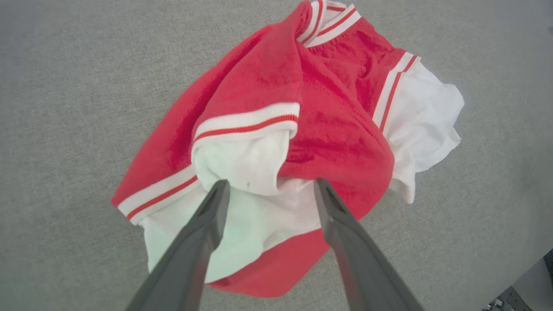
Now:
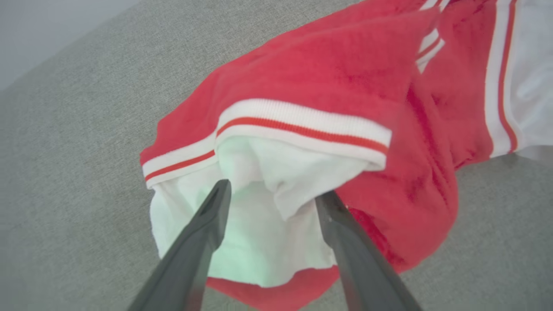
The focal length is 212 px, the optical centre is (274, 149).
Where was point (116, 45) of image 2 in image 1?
[57, 19]
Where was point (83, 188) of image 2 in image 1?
out of view
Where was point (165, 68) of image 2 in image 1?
[102, 52]
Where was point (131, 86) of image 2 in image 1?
[62, 62]
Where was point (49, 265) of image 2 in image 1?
out of view
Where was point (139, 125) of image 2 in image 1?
[60, 101]
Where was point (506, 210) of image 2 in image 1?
[369, 225]
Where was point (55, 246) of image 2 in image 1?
out of view
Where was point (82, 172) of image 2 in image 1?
out of view
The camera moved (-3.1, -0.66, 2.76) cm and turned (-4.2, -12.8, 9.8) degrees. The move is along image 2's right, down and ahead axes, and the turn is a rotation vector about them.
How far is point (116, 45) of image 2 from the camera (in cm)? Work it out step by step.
In image 1: (57, 19)
Lens distortion: too large to triangulate
Depth ≈ 20.2 cm
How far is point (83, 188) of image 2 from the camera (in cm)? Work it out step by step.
In image 1: out of view, so can't triangulate
Depth ≈ 17.3 cm
